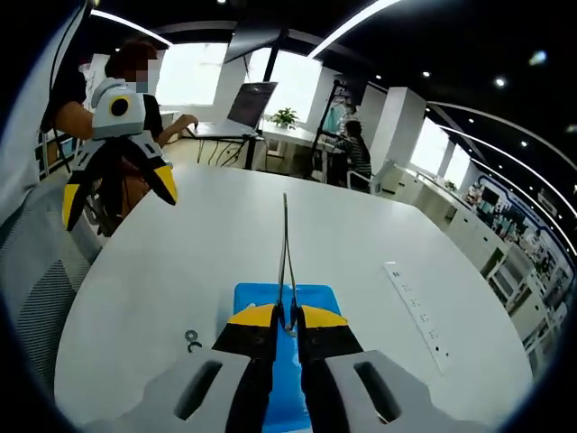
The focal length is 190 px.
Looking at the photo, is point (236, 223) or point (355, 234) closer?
point (236, 223)

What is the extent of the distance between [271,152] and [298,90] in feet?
5.287

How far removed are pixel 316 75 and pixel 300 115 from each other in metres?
1.084

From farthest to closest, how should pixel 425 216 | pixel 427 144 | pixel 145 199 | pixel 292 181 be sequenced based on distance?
pixel 427 144 → pixel 425 216 → pixel 292 181 → pixel 145 199

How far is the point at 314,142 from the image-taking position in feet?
5.804

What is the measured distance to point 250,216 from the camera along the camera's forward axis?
424mm

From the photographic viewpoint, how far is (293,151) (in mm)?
2715

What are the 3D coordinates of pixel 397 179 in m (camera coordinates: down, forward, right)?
(-0.780, 3.199, 2.072)

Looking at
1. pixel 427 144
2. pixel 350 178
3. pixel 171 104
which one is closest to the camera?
pixel 350 178

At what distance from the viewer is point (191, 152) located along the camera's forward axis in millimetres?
2945

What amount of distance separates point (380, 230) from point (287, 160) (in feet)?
8.557

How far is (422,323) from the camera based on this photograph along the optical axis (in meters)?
0.253

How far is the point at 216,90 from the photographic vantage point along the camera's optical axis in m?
3.263

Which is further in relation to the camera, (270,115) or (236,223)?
(270,115)

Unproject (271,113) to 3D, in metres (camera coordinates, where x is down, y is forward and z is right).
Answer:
(-2.333, 3.669, -0.389)

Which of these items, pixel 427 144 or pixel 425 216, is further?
pixel 427 144

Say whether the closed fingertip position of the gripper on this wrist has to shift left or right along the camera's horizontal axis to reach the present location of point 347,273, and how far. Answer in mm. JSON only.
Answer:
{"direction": "right", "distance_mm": 106}

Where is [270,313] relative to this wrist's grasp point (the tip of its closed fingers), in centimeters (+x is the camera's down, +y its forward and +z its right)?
(-1.0, -2.8, -1.5)

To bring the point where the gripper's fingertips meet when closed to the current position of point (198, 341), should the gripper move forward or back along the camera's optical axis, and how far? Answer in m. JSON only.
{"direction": "forward", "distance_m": 0.045}

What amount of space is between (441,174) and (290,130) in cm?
484.7

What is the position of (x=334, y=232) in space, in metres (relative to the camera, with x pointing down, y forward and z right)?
(0.029, 0.455, 0.108)

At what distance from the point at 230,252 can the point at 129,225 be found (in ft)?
0.740

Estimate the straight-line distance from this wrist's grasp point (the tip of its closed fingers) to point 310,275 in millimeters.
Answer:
194

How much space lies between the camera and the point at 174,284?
224mm

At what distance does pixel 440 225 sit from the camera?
2603mm

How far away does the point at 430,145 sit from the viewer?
382.9 centimetres

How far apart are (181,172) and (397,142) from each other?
4.075 metres
